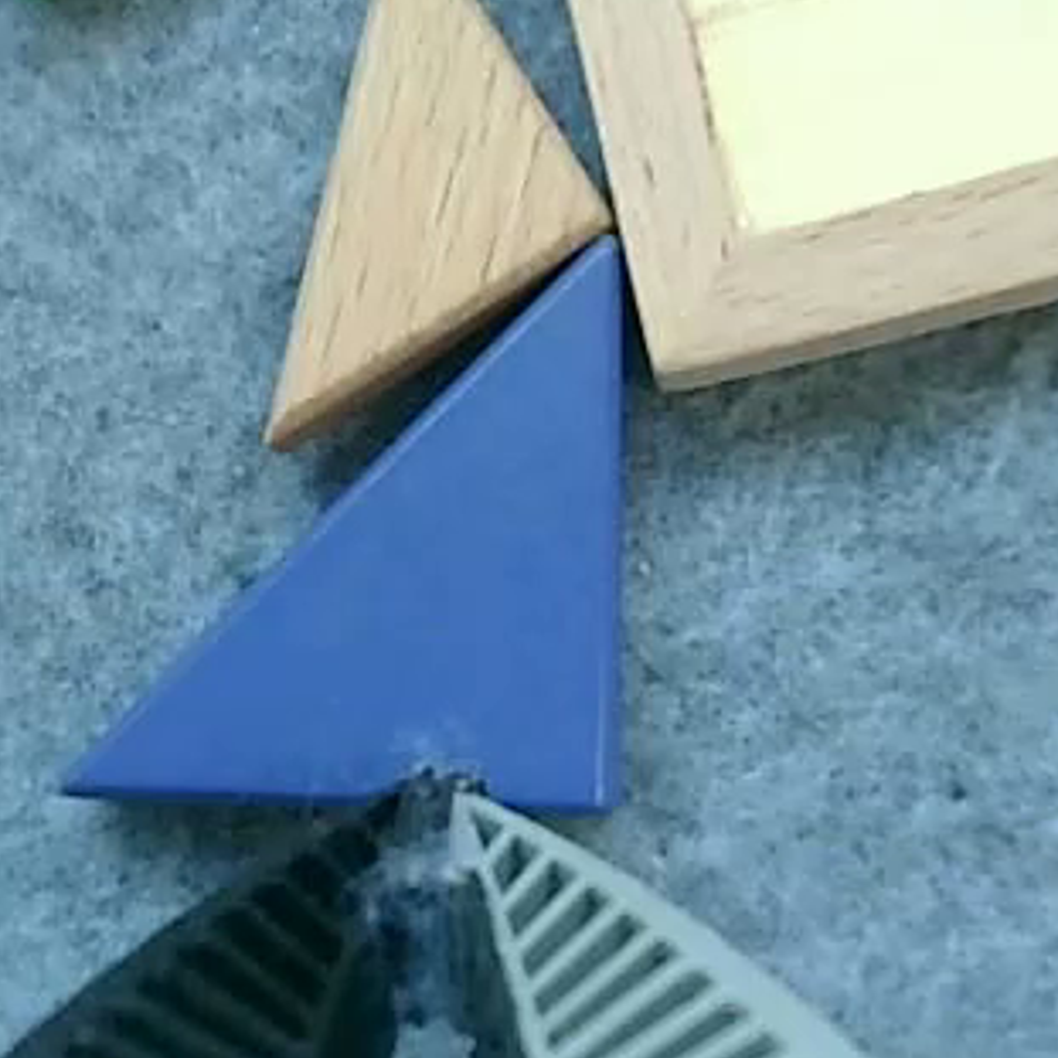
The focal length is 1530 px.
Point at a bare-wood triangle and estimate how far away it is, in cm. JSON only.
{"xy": [426, 185], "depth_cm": 12.5}
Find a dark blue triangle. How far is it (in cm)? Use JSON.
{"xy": [420, 620], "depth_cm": 12.2}
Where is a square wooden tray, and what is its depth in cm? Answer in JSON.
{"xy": [1052, 212], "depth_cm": 11.6}
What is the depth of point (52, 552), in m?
0.137
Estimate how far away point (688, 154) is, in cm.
12.2
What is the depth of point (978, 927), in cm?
12.4
